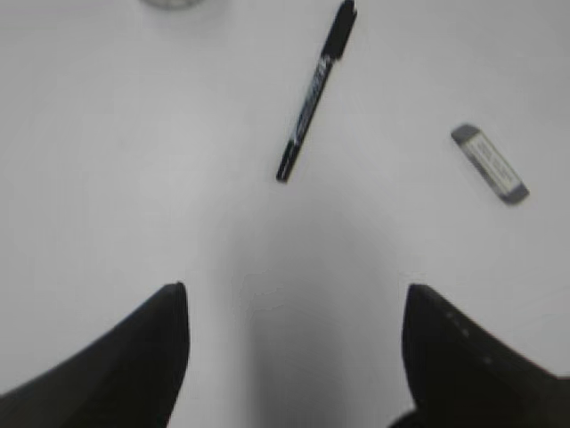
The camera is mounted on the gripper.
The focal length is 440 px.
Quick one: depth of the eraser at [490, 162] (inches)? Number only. 11.7
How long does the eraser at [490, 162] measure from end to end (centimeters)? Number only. 6.5
